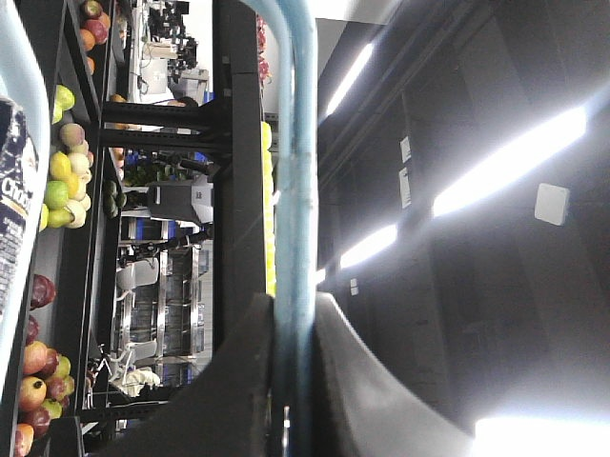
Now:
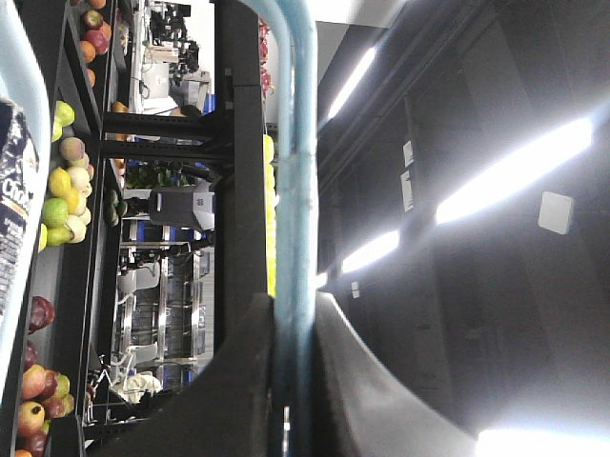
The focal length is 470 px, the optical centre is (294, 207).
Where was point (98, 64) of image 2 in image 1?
[97, 53]
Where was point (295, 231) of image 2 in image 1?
moved
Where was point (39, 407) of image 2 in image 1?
[41, 382]
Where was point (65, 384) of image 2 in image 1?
[66, 365]
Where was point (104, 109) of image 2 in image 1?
[103, 98]
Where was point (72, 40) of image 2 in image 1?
[72, 26]
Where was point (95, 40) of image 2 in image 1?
[94, 29]
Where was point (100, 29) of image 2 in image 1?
[99, 19]
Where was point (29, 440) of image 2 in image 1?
[30, 414]
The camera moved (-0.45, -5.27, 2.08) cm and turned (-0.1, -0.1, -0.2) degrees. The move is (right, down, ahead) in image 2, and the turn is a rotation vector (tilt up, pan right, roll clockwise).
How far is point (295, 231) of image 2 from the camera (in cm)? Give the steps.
In image 1: it moved, so can't triangulate
Estimated depth: about 12.0 cm
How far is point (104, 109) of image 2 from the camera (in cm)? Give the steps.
In image 1: (103, 98)
Lens distortion: small
With the camera's turn undone = (103, 98) rotated by (0.1, 0.1, 0.2) degrees = (104, 97)
Shift in y = 97 - 109 = -12 px
Pixels from centre = 97 - 207 = -110 px
Depth = (focal length * move down - pixels from centre * move ahead) / shift = (470 * (-5.27) - (-110) * 2.08) / (-12) = (-2476.9 - (-228.8)) / (-12) = -2248.1 / (-12) = 187.3 cm
